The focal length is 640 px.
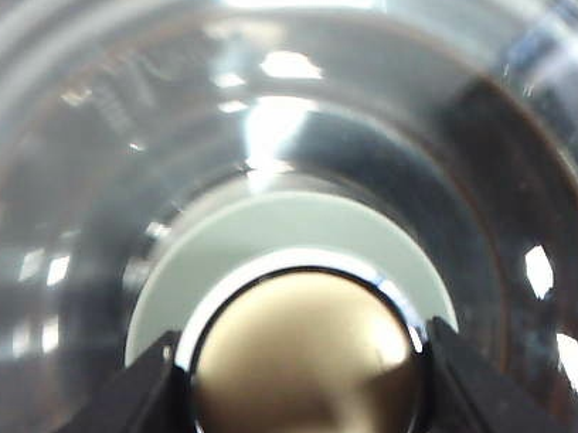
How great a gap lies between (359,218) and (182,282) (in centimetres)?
4.2

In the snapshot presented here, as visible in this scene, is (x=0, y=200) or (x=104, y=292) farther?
(x=104, y=292)

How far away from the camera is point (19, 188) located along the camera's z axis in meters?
0.212

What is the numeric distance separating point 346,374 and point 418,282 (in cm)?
6.2

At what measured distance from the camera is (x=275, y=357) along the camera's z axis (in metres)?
0.110

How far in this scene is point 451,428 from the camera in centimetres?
10.0

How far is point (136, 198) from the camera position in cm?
26.1

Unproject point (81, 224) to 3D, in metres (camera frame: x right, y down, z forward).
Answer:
(-0.078, 0.003, 0.248)

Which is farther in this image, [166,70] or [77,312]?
[77,312]

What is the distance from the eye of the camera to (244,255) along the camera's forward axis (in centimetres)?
13.2

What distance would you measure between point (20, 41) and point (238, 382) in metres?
0.123

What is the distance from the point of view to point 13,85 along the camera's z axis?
0.614ft

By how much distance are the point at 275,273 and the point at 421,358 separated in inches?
1.15

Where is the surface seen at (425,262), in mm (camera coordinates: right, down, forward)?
(36, 12, 170)

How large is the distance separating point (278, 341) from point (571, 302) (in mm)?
141

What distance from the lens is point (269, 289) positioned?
112 mm

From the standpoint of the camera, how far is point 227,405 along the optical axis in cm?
10.8

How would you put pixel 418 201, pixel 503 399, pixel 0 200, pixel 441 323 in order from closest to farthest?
pixel 503 399 < pixel 441 323 < pixel 0 200 < pixel 418 201

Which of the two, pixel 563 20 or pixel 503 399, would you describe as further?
pixel 563 20

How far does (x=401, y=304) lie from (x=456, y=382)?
1.8cm

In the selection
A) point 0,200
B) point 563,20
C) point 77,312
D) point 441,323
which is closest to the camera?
point 441,323

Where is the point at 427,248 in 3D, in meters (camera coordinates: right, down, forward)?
(0.061, 0.014, 0.285)

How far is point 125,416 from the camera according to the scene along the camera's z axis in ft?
0.302
